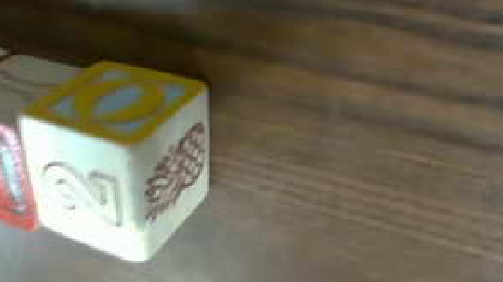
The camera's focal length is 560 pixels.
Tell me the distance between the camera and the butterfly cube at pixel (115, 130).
4.2 inches
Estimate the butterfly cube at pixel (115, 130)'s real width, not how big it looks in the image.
1.6 inches
